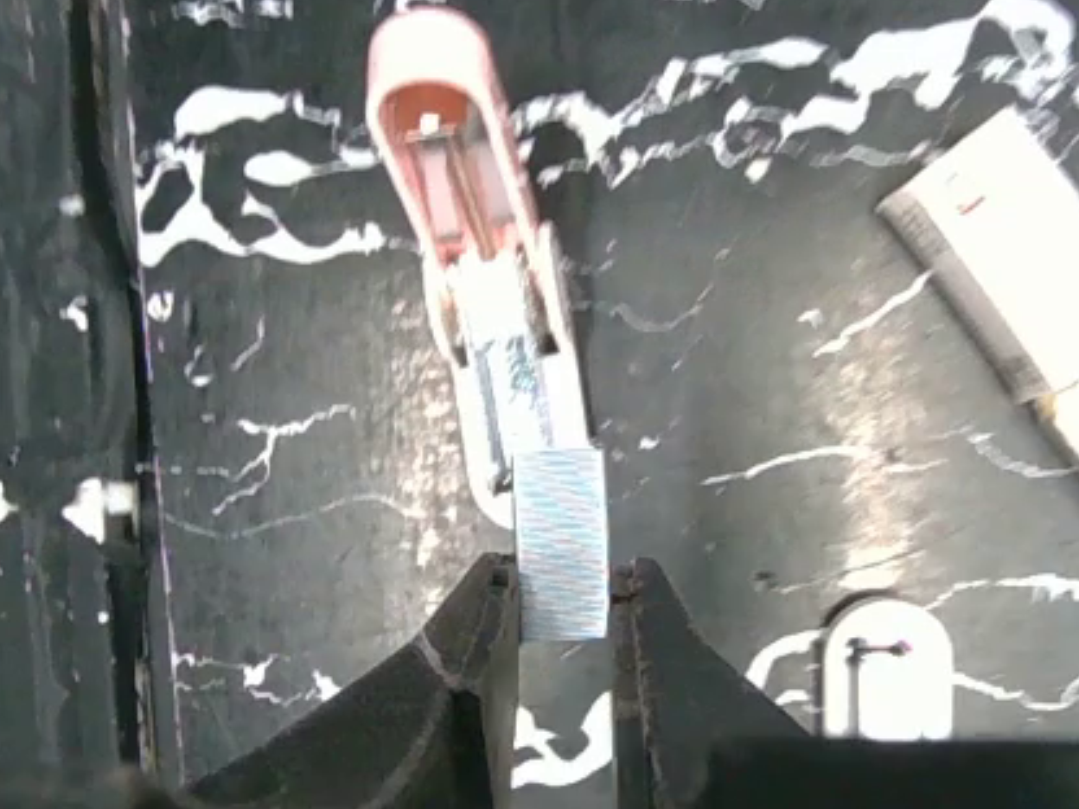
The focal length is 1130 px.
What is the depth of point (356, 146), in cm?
25.9
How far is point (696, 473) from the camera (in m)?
0.259
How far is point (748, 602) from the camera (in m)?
0.260
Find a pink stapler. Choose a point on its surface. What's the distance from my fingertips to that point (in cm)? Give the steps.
Where the fingertips would meet: at (565, 580), depth ≈ 14.9 cm
Pink stapler: at (442, 136), depth ≈ 19.7 cm
Forward = object depth - fingertip depth = 19.7 - 14.9 = 4.8 cm
Right of the fingertips ≈ -2.4 cm
Down from the fingertips ≈ -7.2 cm
Straight-line distance = √(forward² + right² + down²) = √(4.8² + (-2.4)² + (-7.2)²) = 9.0 cm
